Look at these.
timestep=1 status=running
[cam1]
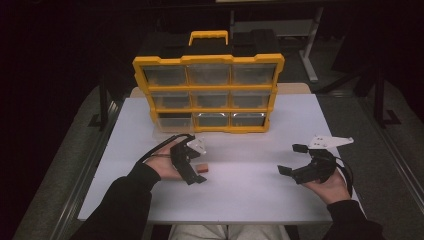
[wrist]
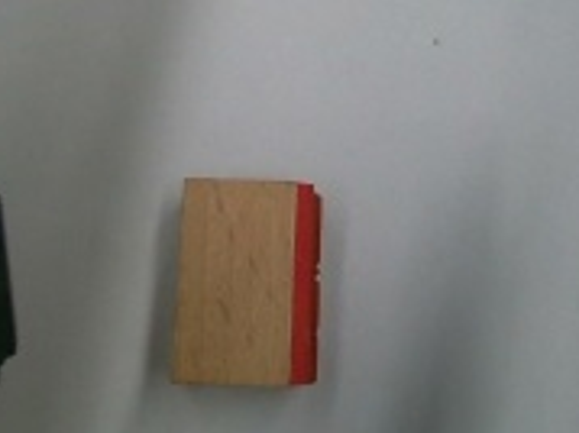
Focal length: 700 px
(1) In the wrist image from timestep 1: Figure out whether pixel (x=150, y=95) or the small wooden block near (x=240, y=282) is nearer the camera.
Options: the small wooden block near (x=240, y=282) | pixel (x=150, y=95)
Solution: the small wooden block near (x=240, y=282)
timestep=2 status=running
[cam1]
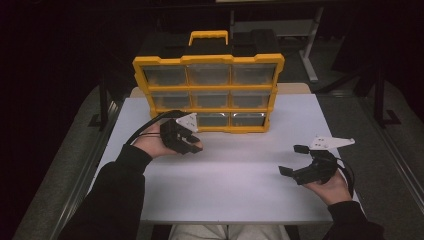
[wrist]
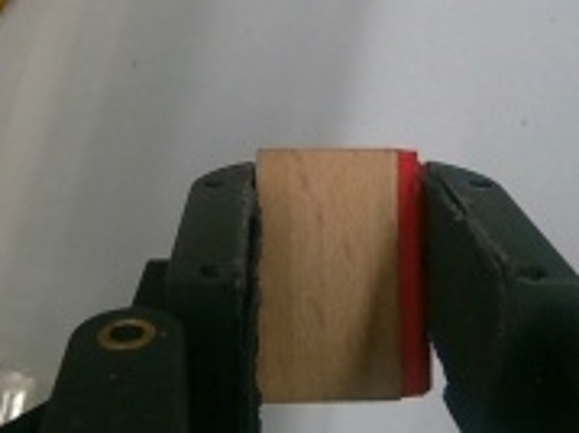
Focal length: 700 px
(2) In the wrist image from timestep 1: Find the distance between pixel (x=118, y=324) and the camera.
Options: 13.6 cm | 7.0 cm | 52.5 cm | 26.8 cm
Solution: 13.6 cm
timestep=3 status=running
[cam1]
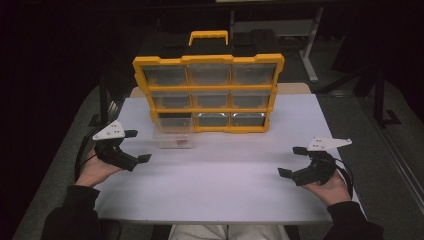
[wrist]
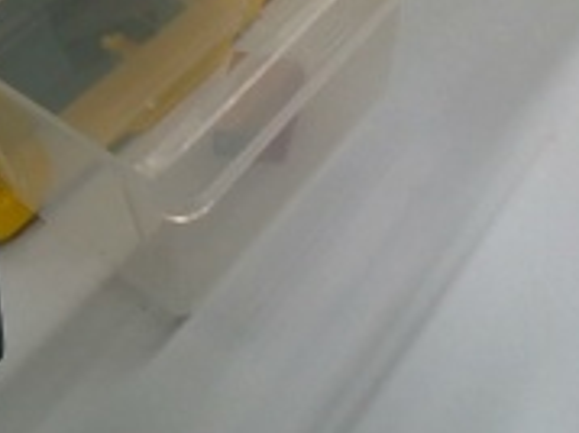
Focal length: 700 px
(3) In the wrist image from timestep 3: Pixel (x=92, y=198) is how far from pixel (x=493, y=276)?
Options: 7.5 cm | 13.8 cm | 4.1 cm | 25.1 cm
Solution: 13.8 cm
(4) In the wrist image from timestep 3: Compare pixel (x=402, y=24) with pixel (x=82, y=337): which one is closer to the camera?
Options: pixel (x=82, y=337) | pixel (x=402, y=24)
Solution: pixel (x=82, y=337)
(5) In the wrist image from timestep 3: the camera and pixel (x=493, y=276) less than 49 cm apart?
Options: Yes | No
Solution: Yes
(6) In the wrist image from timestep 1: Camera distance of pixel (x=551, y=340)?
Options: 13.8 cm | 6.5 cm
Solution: 13.8 cm
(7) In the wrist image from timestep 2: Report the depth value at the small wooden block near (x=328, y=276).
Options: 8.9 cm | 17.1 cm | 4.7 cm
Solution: 8.9 cm
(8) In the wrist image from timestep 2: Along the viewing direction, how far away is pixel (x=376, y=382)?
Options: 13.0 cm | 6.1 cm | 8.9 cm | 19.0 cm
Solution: 8.9 cm
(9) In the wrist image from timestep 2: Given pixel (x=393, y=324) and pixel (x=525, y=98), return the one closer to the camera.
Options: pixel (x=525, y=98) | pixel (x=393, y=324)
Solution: pixel (x=393, y=324)
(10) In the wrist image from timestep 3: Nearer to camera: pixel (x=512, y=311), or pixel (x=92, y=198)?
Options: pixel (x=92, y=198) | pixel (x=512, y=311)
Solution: pixel (x=92, y=198)
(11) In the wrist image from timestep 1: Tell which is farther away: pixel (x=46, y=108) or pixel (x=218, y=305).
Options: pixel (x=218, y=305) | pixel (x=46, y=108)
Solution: pixel (x=46, y=108)
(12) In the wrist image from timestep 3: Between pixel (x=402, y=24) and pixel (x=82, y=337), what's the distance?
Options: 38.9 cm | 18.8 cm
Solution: 18.8 cm
